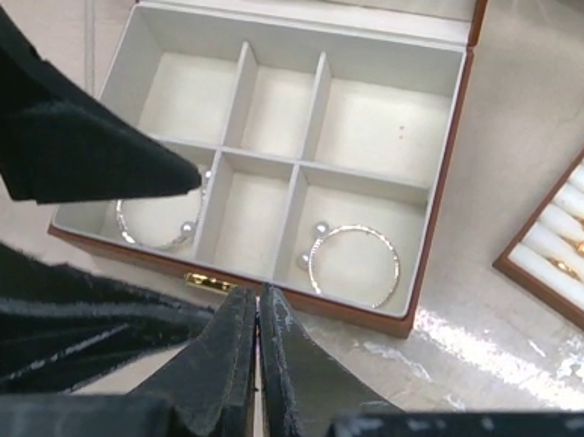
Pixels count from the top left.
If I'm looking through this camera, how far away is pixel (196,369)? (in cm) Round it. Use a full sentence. The camera is separated from pixel (196,369) by 9cm.
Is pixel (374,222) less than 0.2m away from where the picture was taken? No.
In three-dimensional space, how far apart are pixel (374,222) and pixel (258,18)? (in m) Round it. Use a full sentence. The real-world distance between pixel (374,222) and pixel (258,18) is approximately 0.15m.
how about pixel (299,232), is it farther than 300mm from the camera Yes.
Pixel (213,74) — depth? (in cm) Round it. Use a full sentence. Looking through the camera, pixel (213,74) is about 45cm away.
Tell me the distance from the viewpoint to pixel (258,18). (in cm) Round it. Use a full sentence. Measured from the camera, pixel (258,18) is 38cm away.
